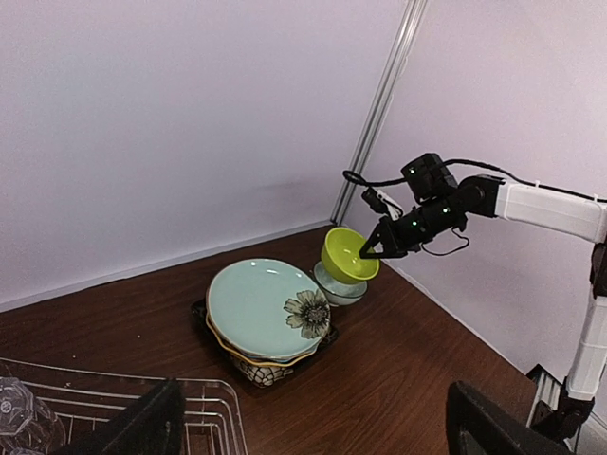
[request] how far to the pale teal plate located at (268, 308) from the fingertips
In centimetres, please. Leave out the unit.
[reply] 41.6
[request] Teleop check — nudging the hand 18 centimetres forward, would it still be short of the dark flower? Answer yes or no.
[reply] yes
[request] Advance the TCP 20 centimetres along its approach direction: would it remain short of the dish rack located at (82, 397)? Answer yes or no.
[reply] no
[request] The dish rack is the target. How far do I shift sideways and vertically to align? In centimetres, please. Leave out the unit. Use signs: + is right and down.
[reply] [-31.0, 24.0]
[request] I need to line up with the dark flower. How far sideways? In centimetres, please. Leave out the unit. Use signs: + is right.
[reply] -1.1
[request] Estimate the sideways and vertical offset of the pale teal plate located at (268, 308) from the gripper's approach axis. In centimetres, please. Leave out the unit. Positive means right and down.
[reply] [-7.4, 22.2]
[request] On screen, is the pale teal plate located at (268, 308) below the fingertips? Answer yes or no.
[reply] no
